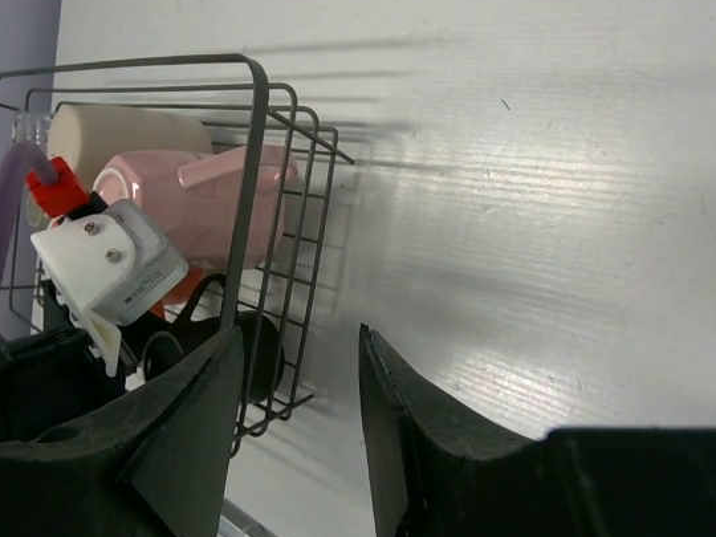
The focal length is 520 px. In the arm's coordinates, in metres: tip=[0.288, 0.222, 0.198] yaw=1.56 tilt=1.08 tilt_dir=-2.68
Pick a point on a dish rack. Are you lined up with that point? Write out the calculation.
Dish rack: at (263, 126)
Going straight down, the gripper lands at: (529, 316)
Gap right in the image ≈ -0.098 m
Gap up in the image ≈ 0.100 m
Image right, in the arm's axes = (cos(yaw), sin(yaw)) = (cos(1.56), sin(1.56)) = (0.011, 1.000)
Image up, in the arm's axes = (-sin(yaw), cos(yaw)) = (-1.000, 0.011)
Move = gap right · image right + gap up · image up = -0.098 · (0.011, 1.000) + 0.100 · (-1.000, 0.011) = (-0.101, -0.097) m
Target = tip + move = (0.288, 0.222) + (-0.101, -0.097) = (0.187, 0.125) m
Length of the move = √((-0.101)² + (-0.097)²) = 0.140 m
Lined up (within 0.02 m)? 0.140 ≥ 0.02, so no
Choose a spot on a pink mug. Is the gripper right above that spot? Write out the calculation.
Pink mug: at (187, 191)
Going straight down, the gripper lands at: (529, 316)
Gap right in the image ≈ -0.162 m
Gap up in the image ≈ 0.074 m
Image right, in the arm's axes = (cos(yaw), sin(yaw)) = (cos(1.56), sin(1.56)) = (0.011, 1.000)
Image up, in the arm's axes = (-sin(yaw), cos(yaw)) = (-1.000, 0.011)
Move = gap right · image right + gap up · image up = -0.162 · (0.011, 1.000) + 0.074 · (-1.000, 0.011) = (-0.076, -0.161) m
Target = tip + move = (0.288, 0.222) + (-0.076, -0.161) = (0.212, 0.061) m
Length of the move = √((-0.076)² + (-0.161)²) = 0.178 m
Lined up (within 0.02 m)? 0.178 ≥ 0.02, so no
